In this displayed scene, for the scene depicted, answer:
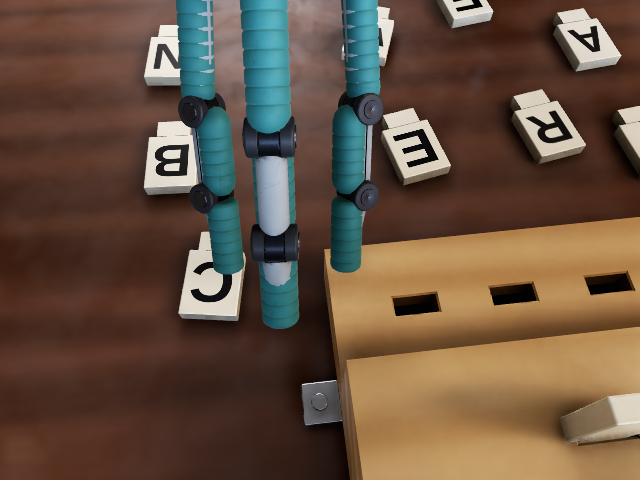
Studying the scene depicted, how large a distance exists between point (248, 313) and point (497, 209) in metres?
0.185

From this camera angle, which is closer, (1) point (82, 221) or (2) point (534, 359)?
(2) point (534, 359)

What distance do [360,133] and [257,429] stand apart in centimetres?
17.8

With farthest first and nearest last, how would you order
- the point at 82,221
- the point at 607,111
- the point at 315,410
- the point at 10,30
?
the point at 10,30 > the point at 607,111 > the point at 82,221 > the point at 315,410

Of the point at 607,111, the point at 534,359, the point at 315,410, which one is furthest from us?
the point at 607,111

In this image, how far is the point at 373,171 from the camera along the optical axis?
0.397 m

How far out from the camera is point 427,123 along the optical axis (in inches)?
15.92

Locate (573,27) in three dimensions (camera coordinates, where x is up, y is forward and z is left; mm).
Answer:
(175, 450, -208)

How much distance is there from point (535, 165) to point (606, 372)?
0.198 m

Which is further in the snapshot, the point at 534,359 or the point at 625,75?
the point at 625,75

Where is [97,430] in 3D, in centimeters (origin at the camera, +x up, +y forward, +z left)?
(-10.9, 31.4, 12.8)

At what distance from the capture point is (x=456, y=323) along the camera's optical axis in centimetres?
30.2

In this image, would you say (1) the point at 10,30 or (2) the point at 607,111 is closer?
(2) the point at 607,111

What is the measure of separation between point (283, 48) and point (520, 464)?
185 mm

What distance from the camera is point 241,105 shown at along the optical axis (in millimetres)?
425

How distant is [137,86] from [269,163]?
28.5 centimetres

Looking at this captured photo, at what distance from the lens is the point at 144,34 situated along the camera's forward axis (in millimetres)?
461

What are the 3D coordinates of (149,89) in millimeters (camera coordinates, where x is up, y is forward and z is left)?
(119, 433, 135)

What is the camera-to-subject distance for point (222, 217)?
26.7 cm

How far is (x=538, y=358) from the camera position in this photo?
24.2 centimetres

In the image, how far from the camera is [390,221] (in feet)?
1.239

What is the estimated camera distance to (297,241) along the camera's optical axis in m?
0.209

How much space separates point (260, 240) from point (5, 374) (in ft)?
0.724
